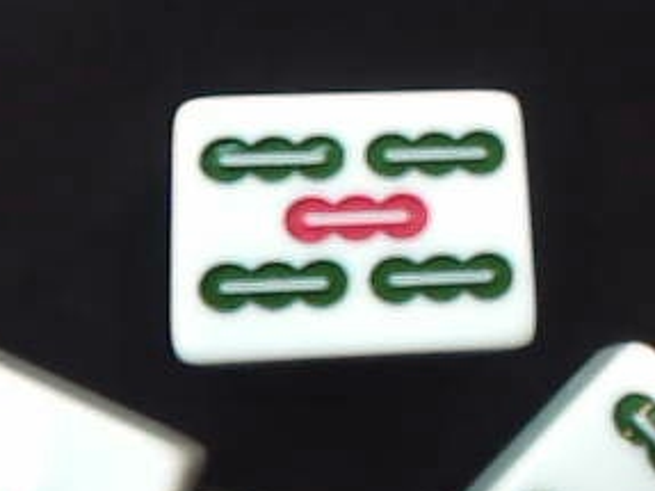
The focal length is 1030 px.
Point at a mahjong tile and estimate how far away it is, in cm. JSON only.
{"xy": [350, 224], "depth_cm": 12.7}
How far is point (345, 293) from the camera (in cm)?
12.5
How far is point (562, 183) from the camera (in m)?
0.15
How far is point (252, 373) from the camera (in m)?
0.14
